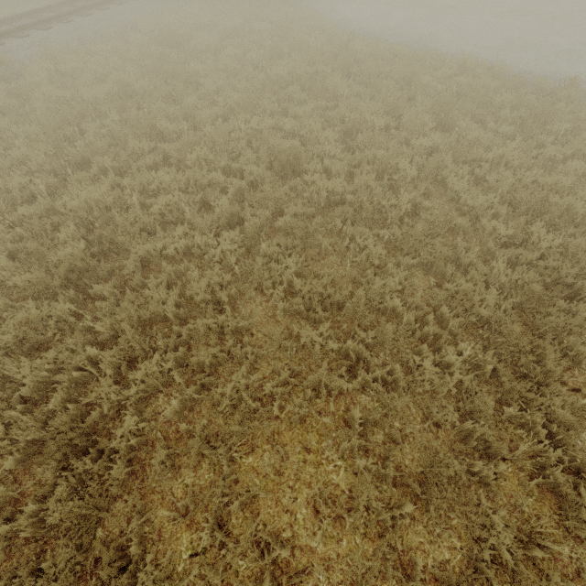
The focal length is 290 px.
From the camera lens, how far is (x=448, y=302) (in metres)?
4.41

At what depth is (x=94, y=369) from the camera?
3.90m

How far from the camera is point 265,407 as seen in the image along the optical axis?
141 inches

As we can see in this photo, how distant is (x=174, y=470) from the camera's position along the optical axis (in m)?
3.42

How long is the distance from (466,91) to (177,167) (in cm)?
837

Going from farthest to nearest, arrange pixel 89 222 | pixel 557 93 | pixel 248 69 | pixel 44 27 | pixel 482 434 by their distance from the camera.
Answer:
pixel 44 27 → pixel 248 69 → pixel 557 93 → pixel 89 222 → pixel 482 434

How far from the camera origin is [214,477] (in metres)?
3.37

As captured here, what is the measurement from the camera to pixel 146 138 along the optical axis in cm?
705

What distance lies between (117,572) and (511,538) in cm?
381

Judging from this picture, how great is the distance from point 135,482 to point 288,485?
1750 mm

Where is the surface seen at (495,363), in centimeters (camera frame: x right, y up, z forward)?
(261, -90, 376)

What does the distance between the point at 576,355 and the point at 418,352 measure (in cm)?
217

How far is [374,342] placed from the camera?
4.30 meters

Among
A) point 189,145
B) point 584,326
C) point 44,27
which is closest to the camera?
point 584,326

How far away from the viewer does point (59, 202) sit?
5793mm

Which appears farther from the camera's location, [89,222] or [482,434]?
[89,222]

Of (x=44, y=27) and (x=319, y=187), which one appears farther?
(x=44, y=27)

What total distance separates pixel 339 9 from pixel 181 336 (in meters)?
18.9

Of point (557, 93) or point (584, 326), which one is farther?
point (557, 93)

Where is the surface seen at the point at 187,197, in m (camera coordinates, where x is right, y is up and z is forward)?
(-2.06, 1.86, 5.71)

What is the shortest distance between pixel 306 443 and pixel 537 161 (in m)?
7.70

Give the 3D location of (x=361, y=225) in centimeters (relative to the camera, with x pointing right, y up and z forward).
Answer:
(123, 121, 527)

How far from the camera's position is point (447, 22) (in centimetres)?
1359
